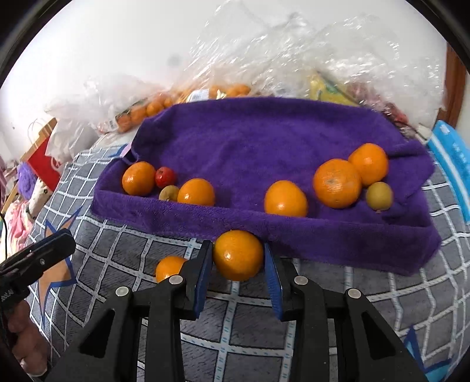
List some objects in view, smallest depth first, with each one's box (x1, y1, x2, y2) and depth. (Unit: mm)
green fruit: [366, 182, 393, 211], 122 mm
green fruit: [159, 185, 179, 202], 154 mm
red fruit: [155, 167, 177, 189], 176 mm
purple towel: [91, 98, 440, 275], 213 mm
clear plastic bag: [45, 74, 174, 133], 261 mm

